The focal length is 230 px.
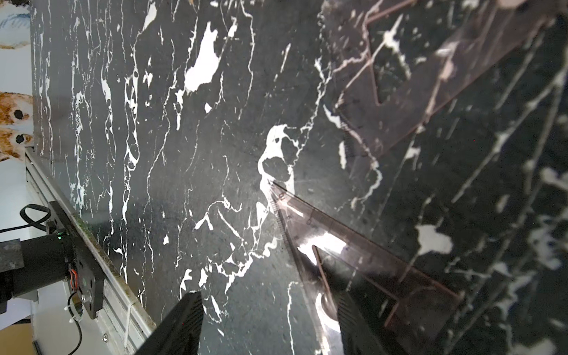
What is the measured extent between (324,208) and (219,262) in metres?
0.09

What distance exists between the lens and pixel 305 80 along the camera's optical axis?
0.11 metres

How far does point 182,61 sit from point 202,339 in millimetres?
188

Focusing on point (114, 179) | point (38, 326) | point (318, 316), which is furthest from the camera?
point (38, 326)

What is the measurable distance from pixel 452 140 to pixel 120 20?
10.31 inches

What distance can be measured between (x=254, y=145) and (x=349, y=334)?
0.09 metres

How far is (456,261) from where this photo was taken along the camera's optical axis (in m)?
0.08

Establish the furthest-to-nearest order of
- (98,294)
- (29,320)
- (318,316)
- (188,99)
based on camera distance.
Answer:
1. (29,320)
2. (98,294)
3. (188,99)
4. (318,316)

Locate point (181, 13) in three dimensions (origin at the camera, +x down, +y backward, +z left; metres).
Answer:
(-0.104, -0.149, 0.070)

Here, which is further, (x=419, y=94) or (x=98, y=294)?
(x=98, y=294)

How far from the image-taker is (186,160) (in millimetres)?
161

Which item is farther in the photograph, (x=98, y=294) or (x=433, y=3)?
(x=98, y=294)

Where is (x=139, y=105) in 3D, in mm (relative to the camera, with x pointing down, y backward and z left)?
(-58, -189, 125)

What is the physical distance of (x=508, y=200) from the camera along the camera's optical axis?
0.247 ft

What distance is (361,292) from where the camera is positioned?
10.3cm

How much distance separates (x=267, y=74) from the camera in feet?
0.39

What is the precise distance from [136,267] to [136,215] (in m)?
0.05

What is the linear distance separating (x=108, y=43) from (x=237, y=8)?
0.17 meters

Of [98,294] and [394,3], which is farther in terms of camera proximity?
[98,294]

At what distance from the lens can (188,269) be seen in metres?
0.17

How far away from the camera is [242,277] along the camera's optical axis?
0.463ft

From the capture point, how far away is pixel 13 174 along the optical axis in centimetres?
46.5

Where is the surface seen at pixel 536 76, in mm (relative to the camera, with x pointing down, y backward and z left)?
(-27, -69, -72)
